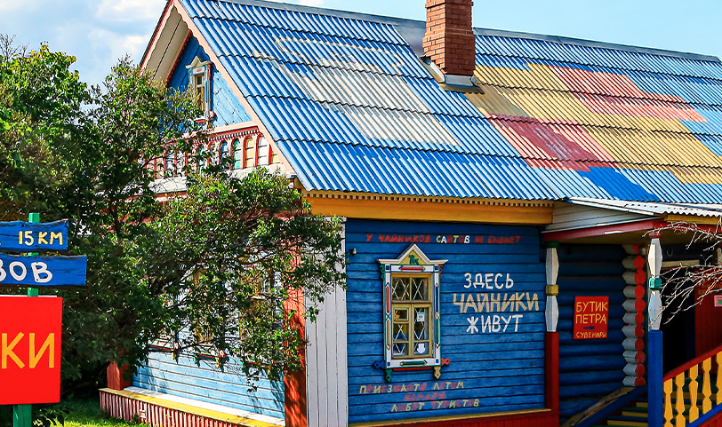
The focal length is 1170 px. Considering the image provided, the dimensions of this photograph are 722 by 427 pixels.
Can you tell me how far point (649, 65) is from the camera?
22.7 metres

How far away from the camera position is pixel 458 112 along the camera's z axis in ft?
57.8

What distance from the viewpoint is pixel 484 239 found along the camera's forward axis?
1559 cm

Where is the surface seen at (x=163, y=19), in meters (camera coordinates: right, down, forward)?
(-2.88, -2.82, 17.59)

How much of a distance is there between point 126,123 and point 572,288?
7488 mm

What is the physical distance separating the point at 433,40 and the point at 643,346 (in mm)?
5965

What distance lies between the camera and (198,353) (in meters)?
12.5

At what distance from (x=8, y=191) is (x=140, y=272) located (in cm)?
135

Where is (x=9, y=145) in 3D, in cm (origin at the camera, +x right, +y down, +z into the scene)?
(-306, -58, 1048)

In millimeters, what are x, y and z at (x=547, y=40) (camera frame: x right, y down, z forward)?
(3444, -3177, 21855)

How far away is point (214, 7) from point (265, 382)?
229 inches

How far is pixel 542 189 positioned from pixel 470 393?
2923mm

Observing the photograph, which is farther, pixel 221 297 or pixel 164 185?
pixel 164 185

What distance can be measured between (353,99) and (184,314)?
597 centimetres

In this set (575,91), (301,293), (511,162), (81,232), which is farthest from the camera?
(575,91)

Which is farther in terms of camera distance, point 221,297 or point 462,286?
point 462,286

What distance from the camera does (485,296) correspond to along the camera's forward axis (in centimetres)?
1554

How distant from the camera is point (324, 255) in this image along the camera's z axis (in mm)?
13450

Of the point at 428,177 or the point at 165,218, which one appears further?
the point at 428,177

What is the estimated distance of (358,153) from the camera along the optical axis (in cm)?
1514

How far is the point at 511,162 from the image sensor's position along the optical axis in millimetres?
16431

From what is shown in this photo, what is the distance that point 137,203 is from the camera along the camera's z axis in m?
11.8

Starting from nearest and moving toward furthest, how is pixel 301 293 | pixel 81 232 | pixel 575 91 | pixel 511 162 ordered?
1. pixel 81 232
2. pixel 301 293
3. pixel 511 162
4. pixel 575 91
